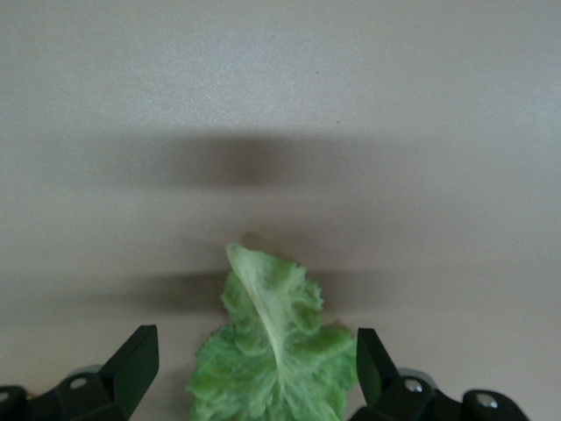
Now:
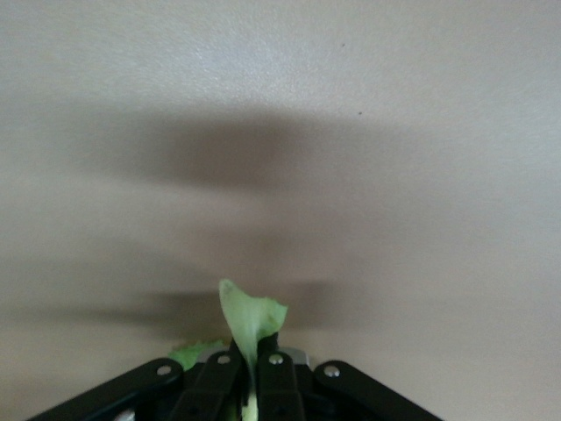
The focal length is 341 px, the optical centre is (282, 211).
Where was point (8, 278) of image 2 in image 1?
[79, 287]
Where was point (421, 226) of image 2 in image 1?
[402, 206]
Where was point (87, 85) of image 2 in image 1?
[126, 130]
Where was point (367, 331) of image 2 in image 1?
[371, 300]
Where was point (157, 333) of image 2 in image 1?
[198, 320]
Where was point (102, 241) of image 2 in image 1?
[148, 249]
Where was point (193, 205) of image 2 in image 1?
[216, 212]
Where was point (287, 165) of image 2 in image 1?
[286, 170]
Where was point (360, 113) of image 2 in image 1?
[338, 122]
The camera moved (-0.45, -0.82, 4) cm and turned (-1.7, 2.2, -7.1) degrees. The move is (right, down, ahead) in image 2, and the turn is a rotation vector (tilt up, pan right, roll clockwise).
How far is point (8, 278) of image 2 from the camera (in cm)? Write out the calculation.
In image 1: (79, 287)
Lens distortion: small
Without the rotation = (79, 287) rotated by (1.7, -2.2, 7.1) degrees = (55, 251)
Shift in x = 55 - 8 = 47 px
Pixels from centre = 55 - 282 = -227 px
Depth = (focal length * move right - pixels from centre * move ahead) / shift = (341 * (-0.45) - (-227) * 4) / 47 = (-153.45 - (-908)) / 47 = 754.55 / 47 = 16.1 cm
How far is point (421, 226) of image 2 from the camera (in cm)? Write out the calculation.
In image 1: (402, 206)
Lens distortion: small
Without the rotation = (402, 206) rotated by (1.7, -2.2, 7.1) degrees = (388, 210)
Shift in x = 388 - 421 = -33 px
Pixels from centre = 388 - 282 = 106 px
Depth = (focal length * move right - pixels from centre * move ahead) / shift = (341 * (-0.45) - 106 * 4) / (-33) = (-153.45 - 424) / (-33) = -577.45 / (-33) = 17.5 cm
